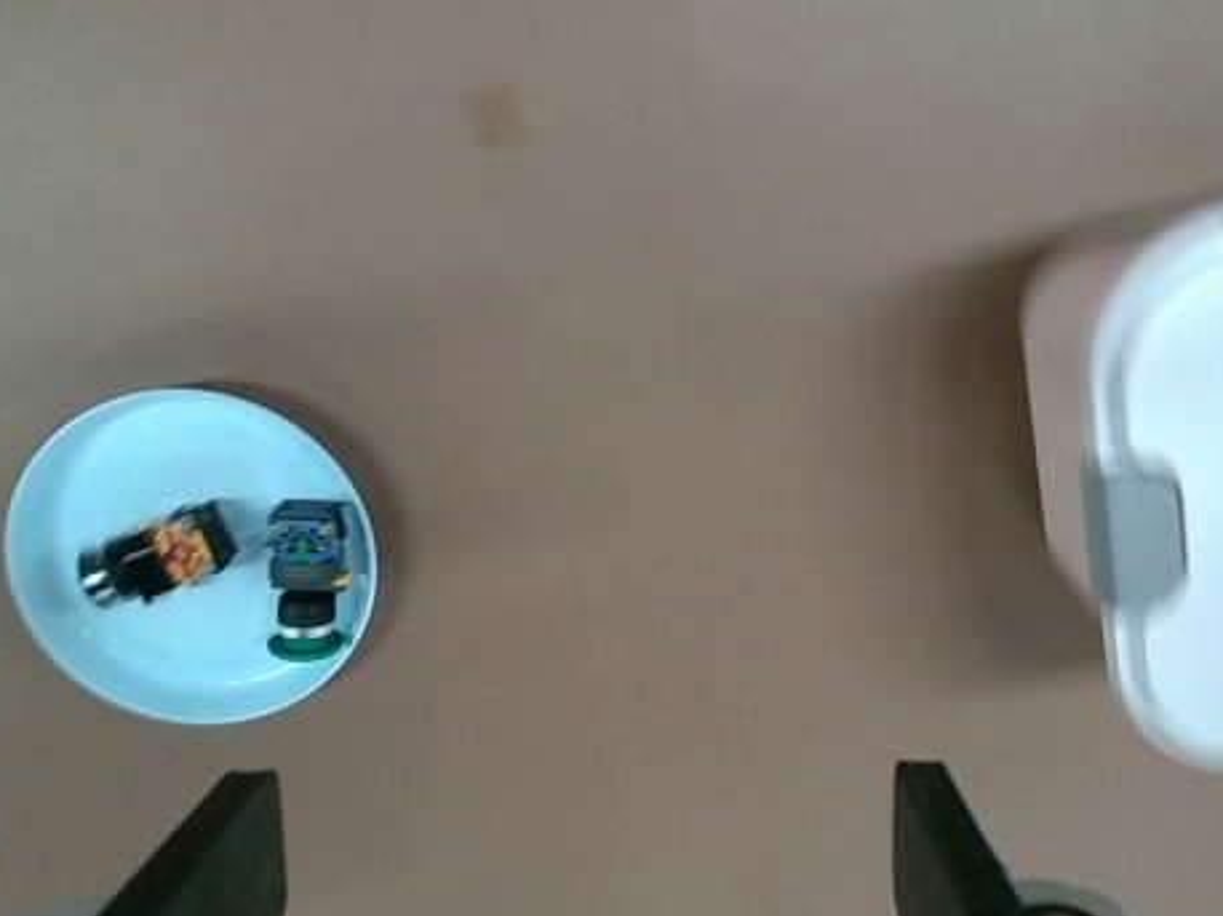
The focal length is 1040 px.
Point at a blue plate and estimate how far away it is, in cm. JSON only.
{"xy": [185, 660], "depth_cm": 56.1}
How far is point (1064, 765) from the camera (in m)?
0.608
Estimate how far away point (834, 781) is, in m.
0.601
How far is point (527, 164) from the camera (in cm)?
50.7
